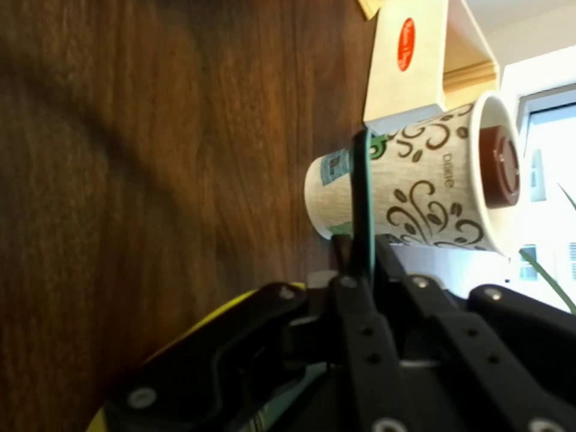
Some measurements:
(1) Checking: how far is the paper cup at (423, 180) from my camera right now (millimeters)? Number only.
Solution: 229
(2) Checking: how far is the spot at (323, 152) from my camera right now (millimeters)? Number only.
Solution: 310
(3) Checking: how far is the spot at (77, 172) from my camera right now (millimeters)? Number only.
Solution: 177
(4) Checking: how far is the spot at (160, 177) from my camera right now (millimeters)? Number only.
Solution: 207
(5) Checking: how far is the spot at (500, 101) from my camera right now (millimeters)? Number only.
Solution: 243
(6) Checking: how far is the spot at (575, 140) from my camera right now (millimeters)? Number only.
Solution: 1751
